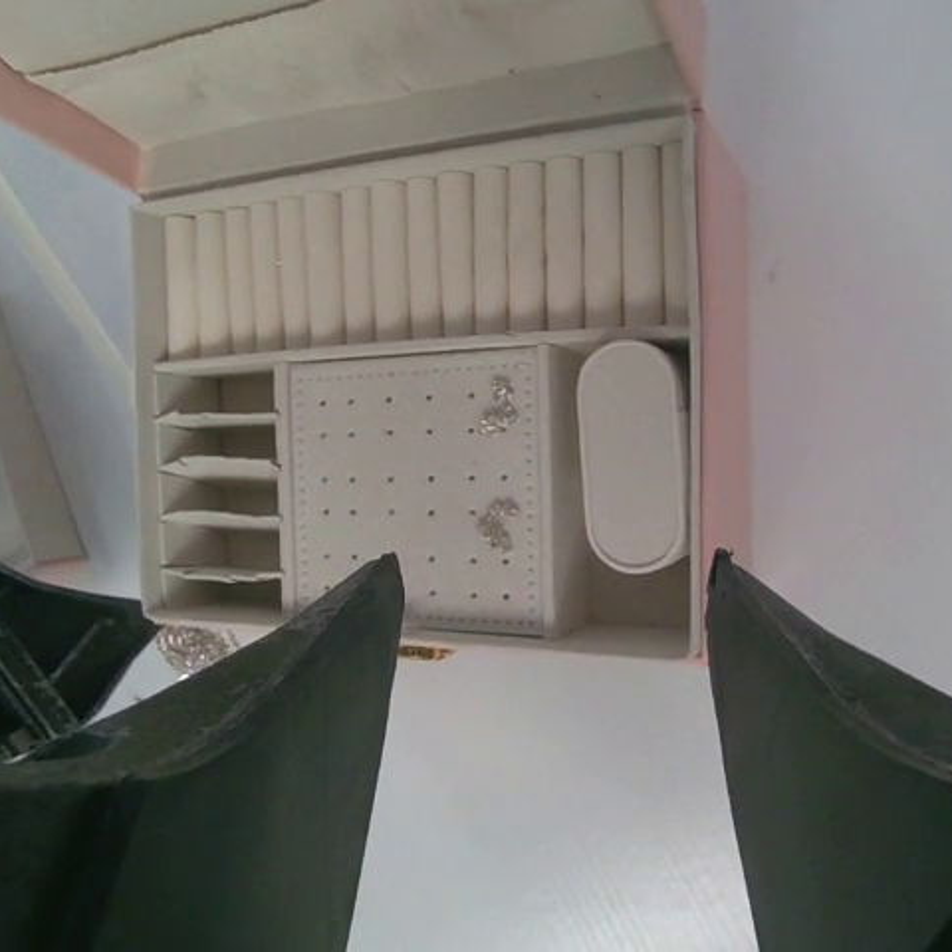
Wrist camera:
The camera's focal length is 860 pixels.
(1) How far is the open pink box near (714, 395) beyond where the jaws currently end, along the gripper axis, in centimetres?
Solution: About 10.9 cm.
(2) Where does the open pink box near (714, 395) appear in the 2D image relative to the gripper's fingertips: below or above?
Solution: Above.
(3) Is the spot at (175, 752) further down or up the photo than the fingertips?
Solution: Down.
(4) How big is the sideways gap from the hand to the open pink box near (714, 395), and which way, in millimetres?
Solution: 50 mm right.
